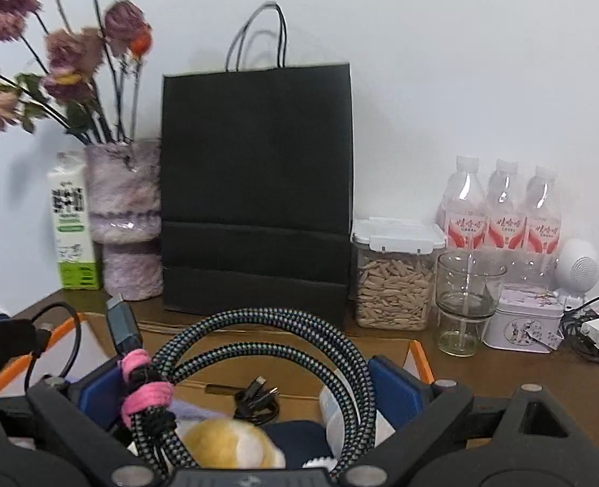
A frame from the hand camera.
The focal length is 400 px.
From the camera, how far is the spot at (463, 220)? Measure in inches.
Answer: 19.3 in
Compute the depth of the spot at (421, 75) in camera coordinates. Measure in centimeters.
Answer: 50.9 cm
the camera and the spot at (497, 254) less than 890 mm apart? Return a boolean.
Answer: True
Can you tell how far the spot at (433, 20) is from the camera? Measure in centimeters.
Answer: 48.2 cm
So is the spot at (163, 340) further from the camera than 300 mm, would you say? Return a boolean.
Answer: True
